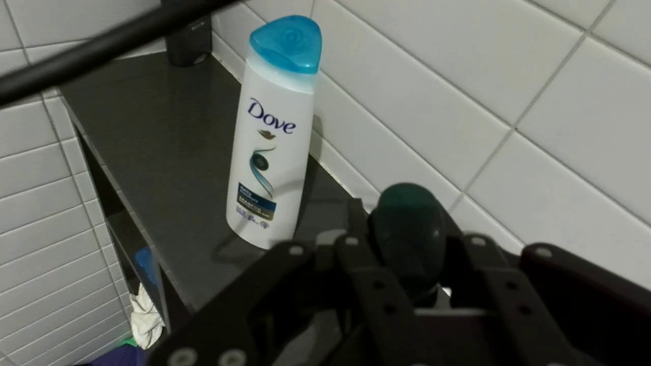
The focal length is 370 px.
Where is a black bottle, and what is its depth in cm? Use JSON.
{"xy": [188, 42], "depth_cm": 52.5}
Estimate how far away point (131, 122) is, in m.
0.454
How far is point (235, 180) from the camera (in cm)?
33.2
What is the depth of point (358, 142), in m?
0.416
